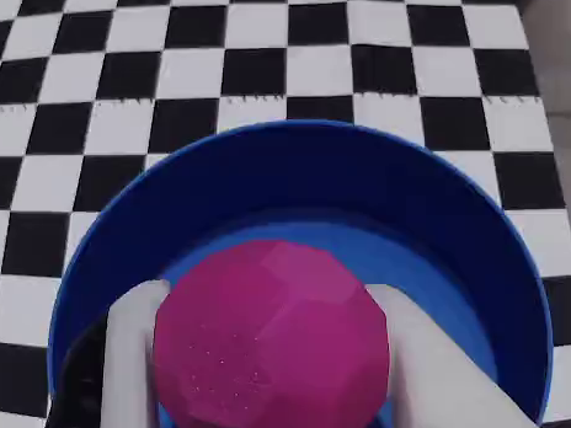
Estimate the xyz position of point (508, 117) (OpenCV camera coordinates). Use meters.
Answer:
(0.069, -0.030, 0.198)

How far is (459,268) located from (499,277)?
0.021 meters

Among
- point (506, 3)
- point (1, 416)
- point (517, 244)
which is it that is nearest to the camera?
point (517, 244)

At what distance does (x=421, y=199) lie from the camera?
0.520ft

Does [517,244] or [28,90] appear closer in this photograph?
[517,244]

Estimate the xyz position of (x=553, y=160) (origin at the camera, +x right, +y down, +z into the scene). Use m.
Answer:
(0.081, -0.016, 0.190)

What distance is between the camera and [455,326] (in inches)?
6.56

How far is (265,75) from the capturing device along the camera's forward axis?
0.206 meters

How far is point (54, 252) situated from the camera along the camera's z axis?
0.180 m

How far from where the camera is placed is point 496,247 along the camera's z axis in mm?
142

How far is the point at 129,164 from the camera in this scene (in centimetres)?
19.3

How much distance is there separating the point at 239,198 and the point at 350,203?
1.13 inches

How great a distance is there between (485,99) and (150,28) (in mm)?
112

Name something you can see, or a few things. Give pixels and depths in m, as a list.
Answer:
- checkered table (225, 23): 0.217 m

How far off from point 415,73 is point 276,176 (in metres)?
0.067

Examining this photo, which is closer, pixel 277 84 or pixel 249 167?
pixel 249 167

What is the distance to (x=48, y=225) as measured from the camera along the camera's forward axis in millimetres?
184

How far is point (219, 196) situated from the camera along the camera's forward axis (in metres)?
0.167
